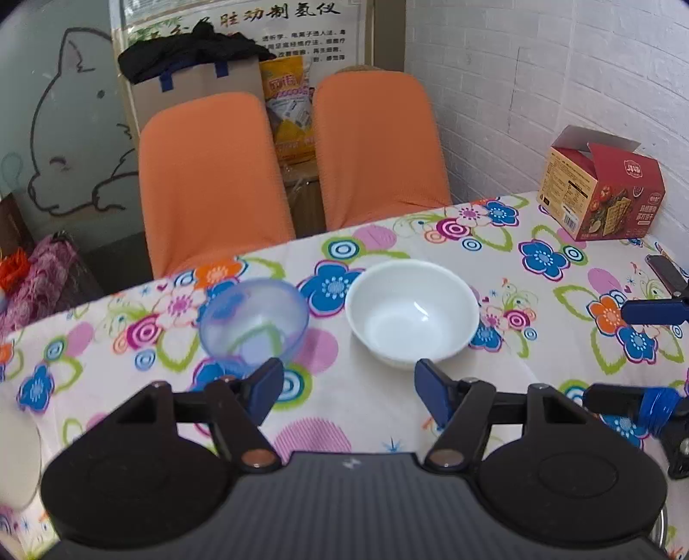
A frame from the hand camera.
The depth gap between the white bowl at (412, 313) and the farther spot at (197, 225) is 15.1 inches.
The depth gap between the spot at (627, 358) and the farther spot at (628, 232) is 5.7 inches.
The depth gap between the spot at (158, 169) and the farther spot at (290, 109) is 13.0 inches.
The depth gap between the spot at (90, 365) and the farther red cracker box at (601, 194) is 3.3 inches.
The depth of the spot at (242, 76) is 30.2 inches.
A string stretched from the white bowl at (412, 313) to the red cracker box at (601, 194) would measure 13.0 inches.
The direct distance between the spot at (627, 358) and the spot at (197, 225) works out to 33.3 inches.
